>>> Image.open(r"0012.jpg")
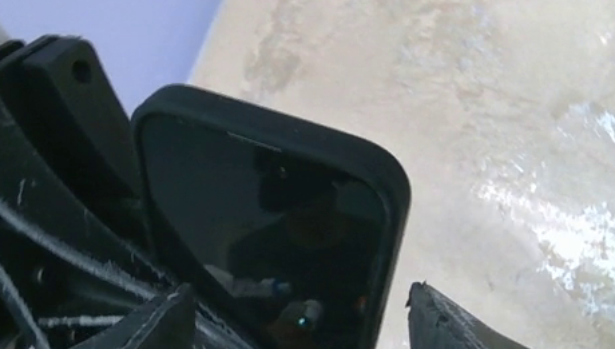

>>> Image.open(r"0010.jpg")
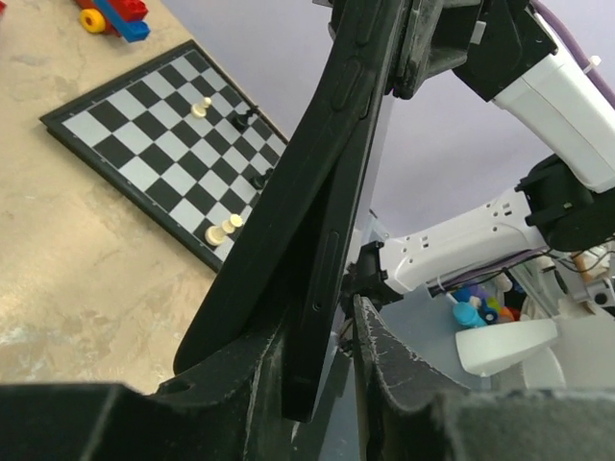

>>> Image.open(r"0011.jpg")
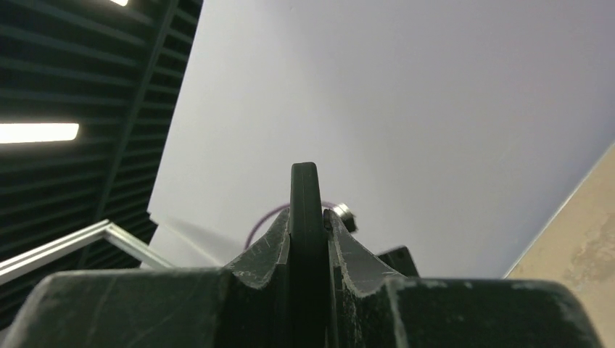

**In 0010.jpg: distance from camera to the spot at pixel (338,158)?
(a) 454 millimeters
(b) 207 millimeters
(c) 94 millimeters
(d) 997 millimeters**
(c) 94 millimeters

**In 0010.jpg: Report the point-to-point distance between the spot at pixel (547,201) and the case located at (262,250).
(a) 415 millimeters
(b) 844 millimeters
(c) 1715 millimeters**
(a) 415 millimeters

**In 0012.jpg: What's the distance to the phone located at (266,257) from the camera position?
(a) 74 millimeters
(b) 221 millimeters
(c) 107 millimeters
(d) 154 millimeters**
(d) 154 millimeters

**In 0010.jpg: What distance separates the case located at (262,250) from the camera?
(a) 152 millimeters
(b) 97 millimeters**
(b) 97 millimeters

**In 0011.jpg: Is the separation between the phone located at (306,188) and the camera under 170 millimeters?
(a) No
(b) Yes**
(b) Yes

